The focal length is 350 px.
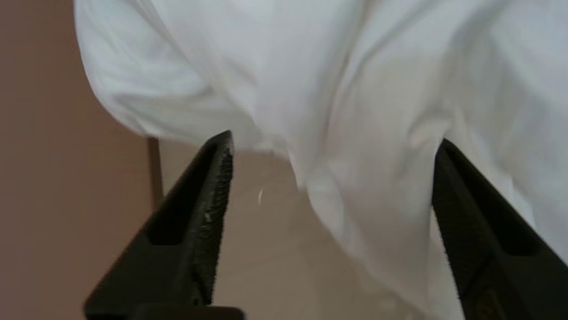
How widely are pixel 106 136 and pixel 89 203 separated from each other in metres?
0.25

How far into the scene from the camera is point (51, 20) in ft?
4.09

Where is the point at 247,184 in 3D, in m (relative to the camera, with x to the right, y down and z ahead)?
(-0.098, 0.068, 0.968)

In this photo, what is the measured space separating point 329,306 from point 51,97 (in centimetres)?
104.3

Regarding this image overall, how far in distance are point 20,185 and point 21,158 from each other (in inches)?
3.18

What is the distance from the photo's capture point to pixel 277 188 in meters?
0.90

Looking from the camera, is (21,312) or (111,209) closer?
(21,312)

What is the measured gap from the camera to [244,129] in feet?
1.34

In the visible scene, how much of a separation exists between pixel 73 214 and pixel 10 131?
0.929 feet

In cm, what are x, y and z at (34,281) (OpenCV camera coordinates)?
(-62.2, 30.3, 90.1)

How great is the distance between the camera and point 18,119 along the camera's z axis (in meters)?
1.03

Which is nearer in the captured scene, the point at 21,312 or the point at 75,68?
the point at 21,312

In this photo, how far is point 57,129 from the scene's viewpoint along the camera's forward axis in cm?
110.5

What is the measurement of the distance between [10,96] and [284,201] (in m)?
0.85

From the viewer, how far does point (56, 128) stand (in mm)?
1104

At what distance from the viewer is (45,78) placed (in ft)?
3.75

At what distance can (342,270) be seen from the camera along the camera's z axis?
0.75 metres

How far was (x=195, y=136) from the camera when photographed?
1.379ft

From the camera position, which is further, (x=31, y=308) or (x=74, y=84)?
(x=74, y=84)

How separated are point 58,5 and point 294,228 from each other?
3.902 feet

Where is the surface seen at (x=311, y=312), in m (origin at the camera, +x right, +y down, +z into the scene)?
(0.063, 0.339, 0.788)
